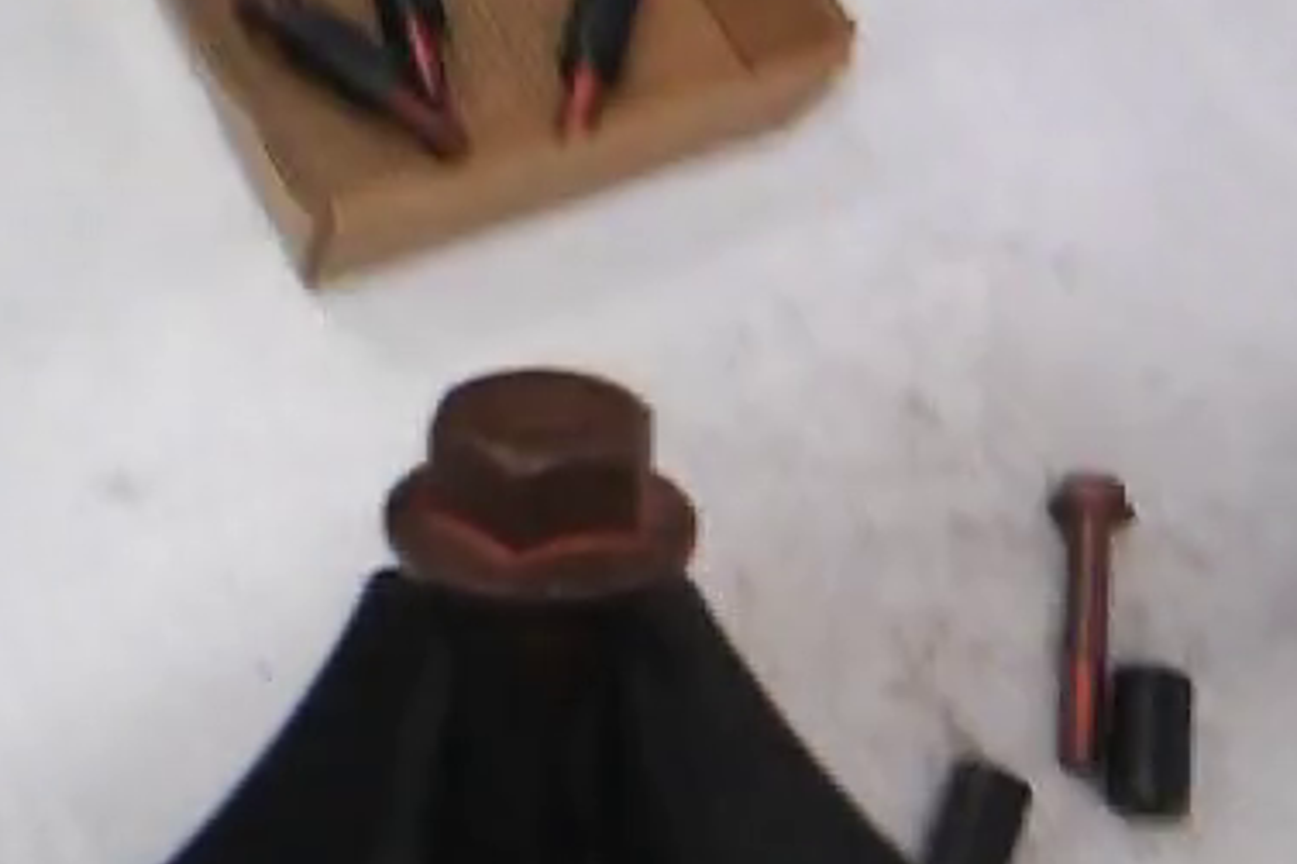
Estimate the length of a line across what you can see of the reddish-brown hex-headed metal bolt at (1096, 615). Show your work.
Real size ≈ 7.0 cm
Opposite edges: (1090, 472), (1102, 758)
Apparent size = √((1102 − 1090)² + (758 − 472)²) = 286 px
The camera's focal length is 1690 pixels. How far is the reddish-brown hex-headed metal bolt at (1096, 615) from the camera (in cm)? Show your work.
Depth = focal length × real size ÷ apparent size = 1690 × 7.0 ÷ 286 = 41.4 cm
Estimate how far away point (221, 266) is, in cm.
42.5
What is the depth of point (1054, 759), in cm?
39.9
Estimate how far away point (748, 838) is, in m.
0.082
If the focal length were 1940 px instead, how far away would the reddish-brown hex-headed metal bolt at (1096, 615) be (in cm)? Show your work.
Depth = focal length × real size ÷ apparent size = 1940 × 7.0 ÷ 286 = 47.5 cm
